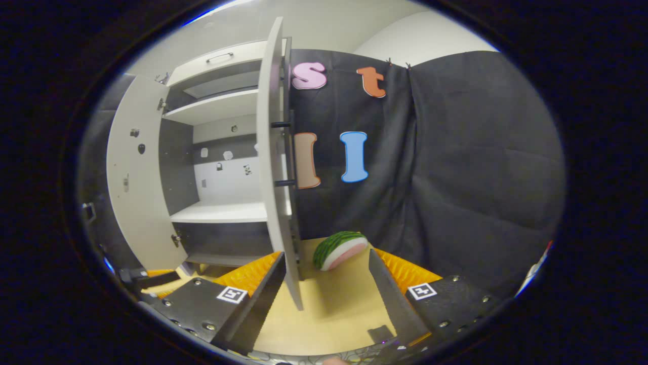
The distance between the lens and the wooden table seen at <334, 309> is 481 mm.
The wooden table seen at <334, 309> and the spot at <442, 120> sit about 1258 mm from each other.
Seen from the camera, the spot at <442, 120> lies further off than the spot at <356, 289> by about 140 mm.
The distance between the lens and the watermelon slice seen at <340, 249> is 721 mm.
Between the spot at <433, 223> and the spot at <234, 169>, the more distant from the lens is the spot at <433, 223>.
For the spot at <320, 229> versus the spot at <394, 292>, the deeper object is the spot at <320, 229>.
From the look of it, the spot at <366, 132> is 901 mm from the camera.
